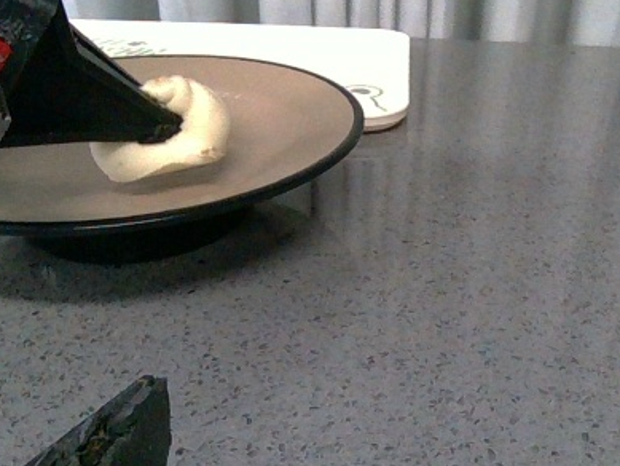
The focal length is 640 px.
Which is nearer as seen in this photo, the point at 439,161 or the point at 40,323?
the point at 40,323

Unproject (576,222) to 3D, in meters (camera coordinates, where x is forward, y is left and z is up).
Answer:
(0.305, -0.132, 0.005)

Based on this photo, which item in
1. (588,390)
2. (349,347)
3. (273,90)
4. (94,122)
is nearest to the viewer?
(588,390)

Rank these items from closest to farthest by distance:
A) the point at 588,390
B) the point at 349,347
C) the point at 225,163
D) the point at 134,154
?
the point at 588,390
the point at 349,347
the point at 134,154
the point at 225,163

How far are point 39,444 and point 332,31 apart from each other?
565mm

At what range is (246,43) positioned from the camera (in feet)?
2.072

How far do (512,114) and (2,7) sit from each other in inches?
13.68

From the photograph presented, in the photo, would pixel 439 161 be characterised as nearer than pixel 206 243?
No

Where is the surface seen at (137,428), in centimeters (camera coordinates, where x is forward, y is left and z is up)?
(8.7, 2.3, -2.7)

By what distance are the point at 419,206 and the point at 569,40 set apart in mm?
469

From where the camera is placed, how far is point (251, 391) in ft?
0.675

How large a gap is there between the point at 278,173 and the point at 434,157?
0.530ft

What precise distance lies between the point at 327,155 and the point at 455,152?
0.159 metres

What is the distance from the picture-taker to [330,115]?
1.018 feet

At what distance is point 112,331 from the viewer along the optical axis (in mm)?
237

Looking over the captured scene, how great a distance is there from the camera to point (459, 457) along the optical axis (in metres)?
0.179

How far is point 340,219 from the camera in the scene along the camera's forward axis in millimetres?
312

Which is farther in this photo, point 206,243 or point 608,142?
point 608,142

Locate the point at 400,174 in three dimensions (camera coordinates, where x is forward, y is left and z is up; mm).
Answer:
(361, -52, 33)

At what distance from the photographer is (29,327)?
0.790ft

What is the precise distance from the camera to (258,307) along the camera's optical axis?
0.811 feet

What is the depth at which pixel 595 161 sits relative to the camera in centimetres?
37.4

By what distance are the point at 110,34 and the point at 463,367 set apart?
0.580m
